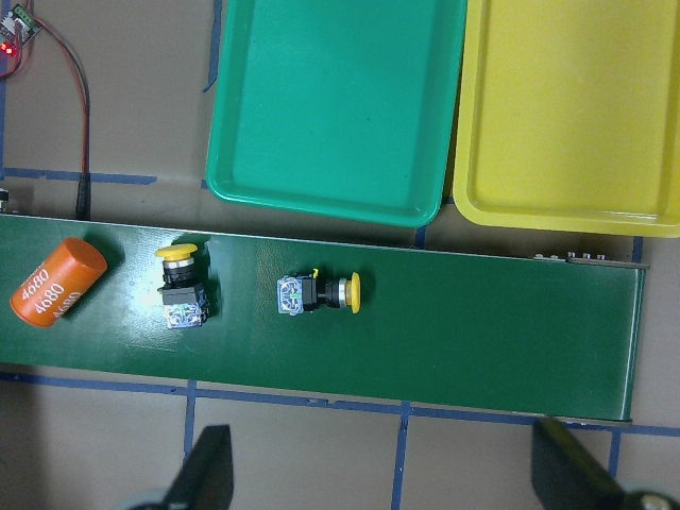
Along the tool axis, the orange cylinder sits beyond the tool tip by 306 mm.
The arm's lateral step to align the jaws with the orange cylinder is 264 mm to the left.
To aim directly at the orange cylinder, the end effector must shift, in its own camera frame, up.
